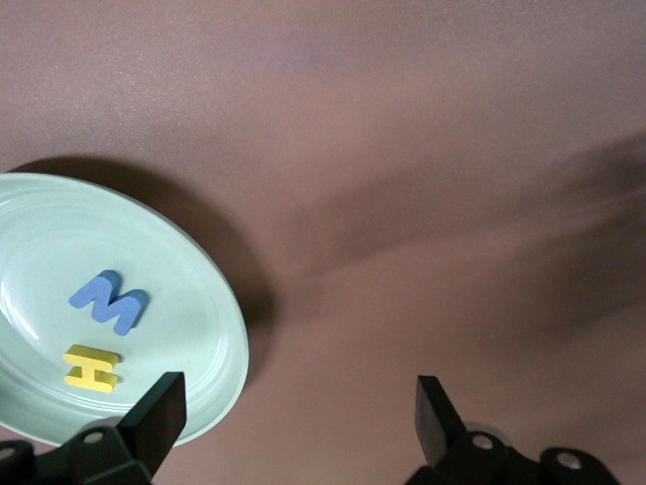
Prompt: How far should the fingers shift up or down, in the wrist frame, to be in line with the pale mint green plate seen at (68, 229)? [cm]
Response: up: 6.7

Prompt: So is the pale mint green plate left of the fingers, or right of them?
Response: left

Prompt: How far ahead along the tool axis is the pale mint green plate from the TCP? [cm] Just the number.
Response: 6.2

